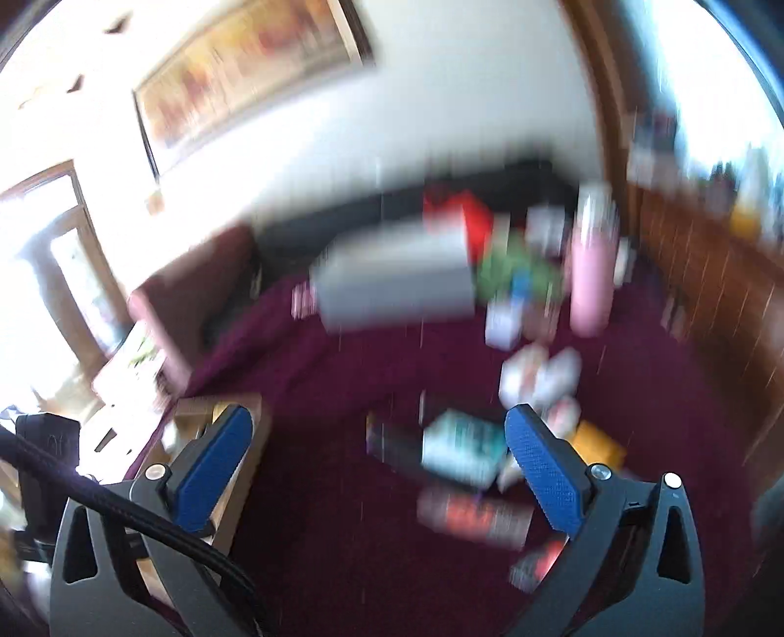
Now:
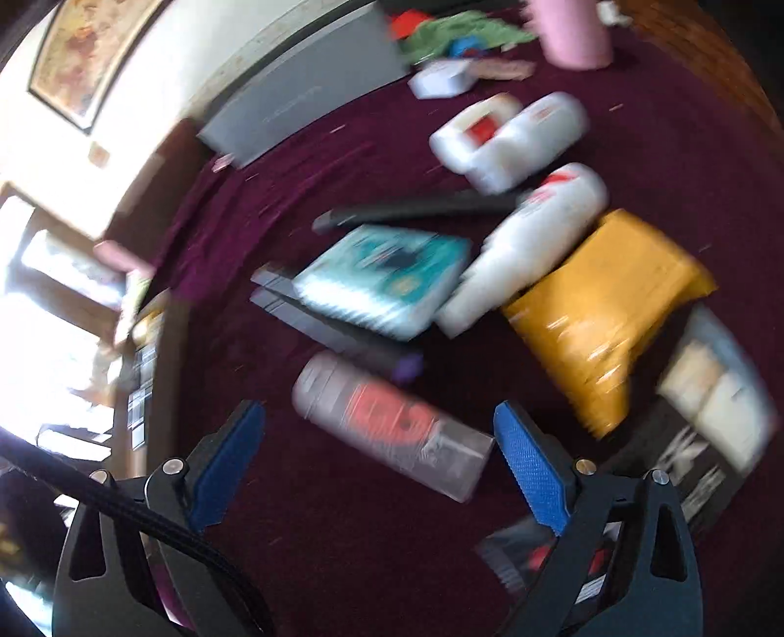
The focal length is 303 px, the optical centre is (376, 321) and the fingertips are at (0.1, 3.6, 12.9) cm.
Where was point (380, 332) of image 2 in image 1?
[469, 485]
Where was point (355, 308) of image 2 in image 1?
[458, 469]
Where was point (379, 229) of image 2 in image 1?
[464, 415]
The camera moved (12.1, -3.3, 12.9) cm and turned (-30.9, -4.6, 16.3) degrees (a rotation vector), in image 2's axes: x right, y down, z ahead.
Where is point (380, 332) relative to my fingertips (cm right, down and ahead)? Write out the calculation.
Same point in image 1: (469, 485)
Lens distortion: too large to triangulate
Depth by eye ≈ 14.6 cm
Right of the camera = (x − centre x) × depth / focal length = (380 − 376) × 14.6 / 303 = 0.2 cm
Down from the camera = (y − centre y) × depth / focal length = (332 − 321) × 14.6 / 303 = 0.5 cm
Offset = (right, down, depth) − fingertips = (0.2, 0.5, 14.6) − (0.1, 3.6, 12.9) = (0.1, -3.1, 1.7) cm
If I closed now, would that point be between the fingertips? no
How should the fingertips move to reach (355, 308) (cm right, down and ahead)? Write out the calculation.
Same point in image 1: (458, 469)
Lens distortion: too large to triangulate
Depth by eye ≈ 13.8 cm
Right of the camera = (x − centre x) × depth / focal length = (355 − 376) × 13.8 / 303 = -1.0 cm
Down from the camera = (y − centre y) × depth / focal length = (308 − 321) × 13.8 / 303 = -0.6 cm
Offset = (right, down, depth) − fingertips = (-1.0, -0.6, 13.8) − (0.1, 3.6, 12.9) = (-1.1, -4.2, 0.9) cm
If I closed now, would that point be between the fingertips? no
